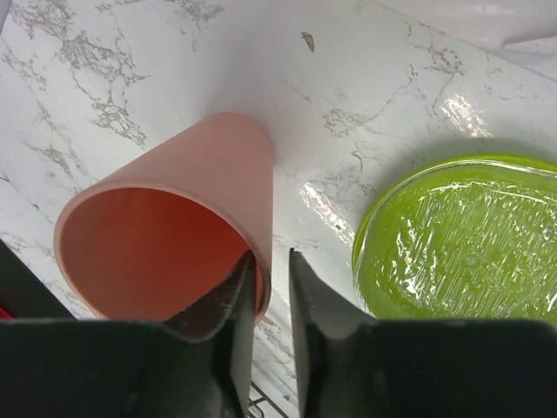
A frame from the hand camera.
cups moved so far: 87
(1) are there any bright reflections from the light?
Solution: yes, there are bright glints on the shiny surface and on the green dish.
(2) Depth reading at the spot at pixel (288, 13), in centimeters?
Solution: I'd estimate 20.0 centimetres.
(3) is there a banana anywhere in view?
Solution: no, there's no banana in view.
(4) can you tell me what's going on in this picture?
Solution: a pink cup is tipped over on a white marble-patterned surface, with dark gripper fingers at its rim. a shiny green dish with a textured surface sits off to the right.
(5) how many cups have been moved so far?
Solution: 87 cups have been moved so far.
